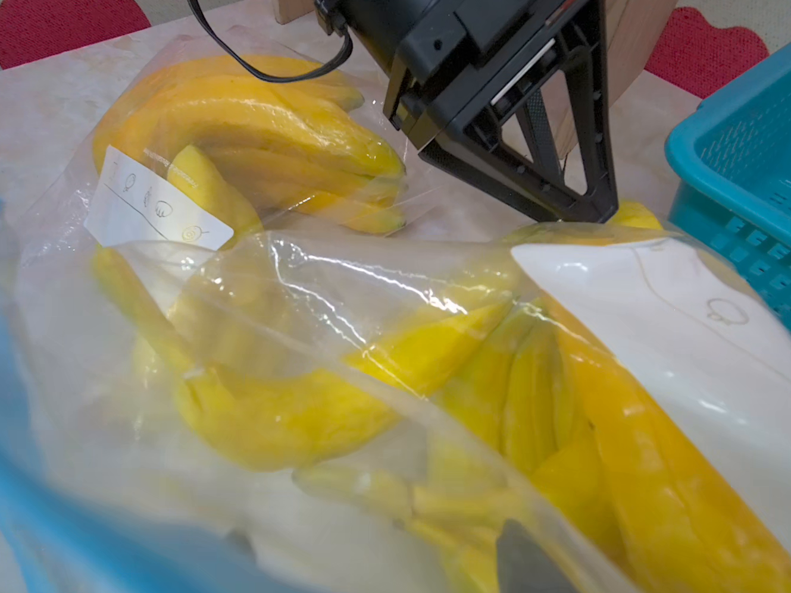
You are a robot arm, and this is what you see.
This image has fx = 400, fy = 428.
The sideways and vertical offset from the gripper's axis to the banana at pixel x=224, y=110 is 92 millimeters left and 84 millimeters up.
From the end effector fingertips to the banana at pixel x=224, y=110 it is 239 millimeters.
